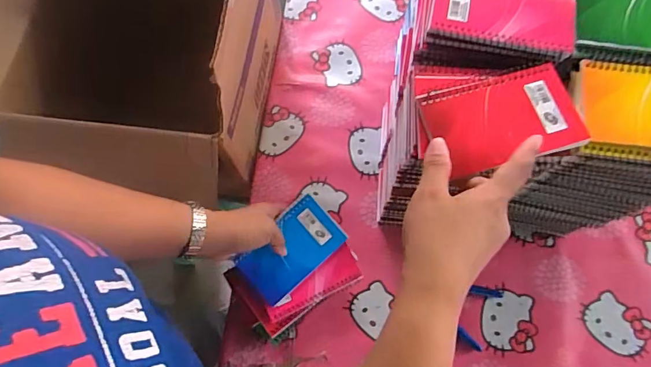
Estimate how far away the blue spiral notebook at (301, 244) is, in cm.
57.1
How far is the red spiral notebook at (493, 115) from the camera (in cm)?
38.8
